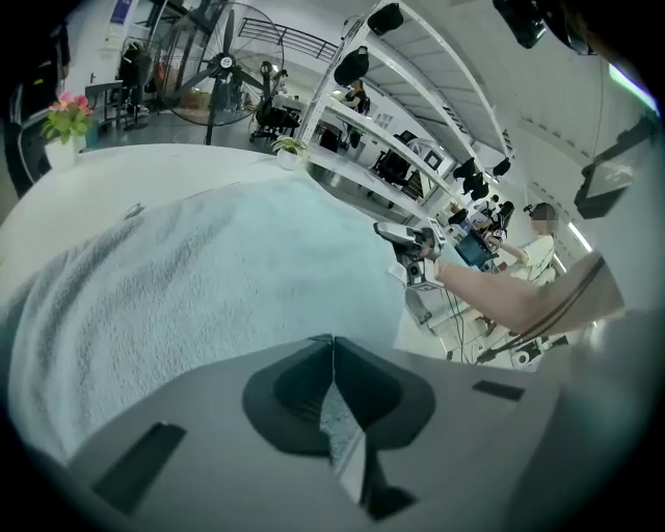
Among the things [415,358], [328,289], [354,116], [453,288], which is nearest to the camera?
[415,358]

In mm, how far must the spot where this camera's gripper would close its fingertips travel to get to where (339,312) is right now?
46

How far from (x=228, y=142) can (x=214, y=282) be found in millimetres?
2285

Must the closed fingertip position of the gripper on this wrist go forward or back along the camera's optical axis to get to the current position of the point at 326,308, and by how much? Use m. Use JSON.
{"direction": "forward", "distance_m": 0.045}

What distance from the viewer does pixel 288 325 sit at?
128mm

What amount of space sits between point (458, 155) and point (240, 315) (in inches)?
87.69

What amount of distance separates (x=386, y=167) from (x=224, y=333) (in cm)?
266.5

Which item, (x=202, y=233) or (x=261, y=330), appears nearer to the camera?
(x=261, y=330)

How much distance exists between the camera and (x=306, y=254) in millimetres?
190

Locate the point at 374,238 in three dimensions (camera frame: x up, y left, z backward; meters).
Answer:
(0.040, -0.071, -0.256)

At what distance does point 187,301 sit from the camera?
0.098 metres

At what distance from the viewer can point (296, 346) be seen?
8.6cm

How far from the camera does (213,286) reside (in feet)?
0.383

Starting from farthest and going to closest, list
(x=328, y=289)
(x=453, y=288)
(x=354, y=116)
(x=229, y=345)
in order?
(x=354, y=116), (x=453, y=288), (x=328, y=289), (x=229, y=345)

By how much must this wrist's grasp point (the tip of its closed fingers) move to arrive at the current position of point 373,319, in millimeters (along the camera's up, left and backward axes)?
(-9, -37, -52)

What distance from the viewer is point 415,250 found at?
0.953 feet

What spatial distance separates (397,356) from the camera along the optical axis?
7.0cm

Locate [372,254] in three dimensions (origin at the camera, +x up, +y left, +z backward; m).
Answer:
(0.012, -0.060, -0.226)

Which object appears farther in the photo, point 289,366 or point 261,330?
point 261,330

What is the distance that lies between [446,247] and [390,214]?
4.131ft

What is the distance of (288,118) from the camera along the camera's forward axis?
1.715 meters

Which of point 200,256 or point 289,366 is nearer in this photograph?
point 289,366

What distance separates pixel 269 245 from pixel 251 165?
0.246 metres

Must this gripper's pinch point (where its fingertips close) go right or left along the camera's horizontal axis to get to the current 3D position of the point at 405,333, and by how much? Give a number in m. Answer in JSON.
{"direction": "right", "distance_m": 0.087}

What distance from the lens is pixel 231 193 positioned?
0.203 meters

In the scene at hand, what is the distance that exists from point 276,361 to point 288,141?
39.8 centimetres

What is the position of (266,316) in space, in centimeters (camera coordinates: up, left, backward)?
(-4.6, 5.6, -12.5)
